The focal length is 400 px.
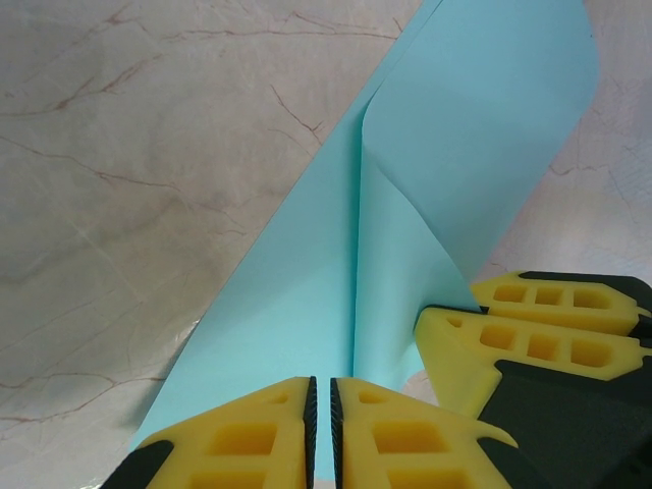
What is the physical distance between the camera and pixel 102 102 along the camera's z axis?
76 millimetres

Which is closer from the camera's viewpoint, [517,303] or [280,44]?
[280,44]

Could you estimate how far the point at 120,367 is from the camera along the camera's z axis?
0.096 m

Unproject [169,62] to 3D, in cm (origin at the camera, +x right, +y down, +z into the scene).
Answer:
(-3.1, -3.7, 8.1)

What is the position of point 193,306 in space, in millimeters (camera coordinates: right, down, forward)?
(-32, 15, 102)

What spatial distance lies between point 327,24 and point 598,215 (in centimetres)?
21.3

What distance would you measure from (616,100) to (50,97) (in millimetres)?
241

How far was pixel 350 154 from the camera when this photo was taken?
4.52 inches

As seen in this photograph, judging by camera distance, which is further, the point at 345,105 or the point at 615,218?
the point at 615,218

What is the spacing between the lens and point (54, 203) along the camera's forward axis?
7.7cm

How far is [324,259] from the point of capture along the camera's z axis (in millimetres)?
122

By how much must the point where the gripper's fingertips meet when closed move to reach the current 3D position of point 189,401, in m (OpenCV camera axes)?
(-0.037, 0.008, 0.018)

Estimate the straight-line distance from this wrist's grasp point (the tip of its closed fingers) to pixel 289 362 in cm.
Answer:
3.6

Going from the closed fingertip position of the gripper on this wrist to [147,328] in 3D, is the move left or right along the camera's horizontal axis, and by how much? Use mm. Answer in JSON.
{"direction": "left", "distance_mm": 43}

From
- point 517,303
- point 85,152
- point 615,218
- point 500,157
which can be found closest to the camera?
point 85,152

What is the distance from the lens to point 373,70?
0.110 metres

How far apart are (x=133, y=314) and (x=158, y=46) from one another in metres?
0.059

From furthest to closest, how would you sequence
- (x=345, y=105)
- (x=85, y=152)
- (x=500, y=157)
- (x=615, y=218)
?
(x=615, y=218), (x=500, y=157), (x=345, y=105), (x=85, y=152)

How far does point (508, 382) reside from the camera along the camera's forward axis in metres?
0.106

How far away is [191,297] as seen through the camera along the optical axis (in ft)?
0.330

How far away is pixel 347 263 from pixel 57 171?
0.266 ft

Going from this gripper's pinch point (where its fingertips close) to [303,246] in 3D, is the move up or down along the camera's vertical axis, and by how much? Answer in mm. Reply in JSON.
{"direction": "up", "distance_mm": 35}

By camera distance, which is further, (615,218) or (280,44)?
(615,218)

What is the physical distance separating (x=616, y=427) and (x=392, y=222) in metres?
0.076

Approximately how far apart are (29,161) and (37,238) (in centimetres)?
1.5

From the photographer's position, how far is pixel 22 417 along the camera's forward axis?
86mm

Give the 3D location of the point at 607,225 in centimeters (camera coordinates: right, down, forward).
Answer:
(17.8, -1.3, 24.6)
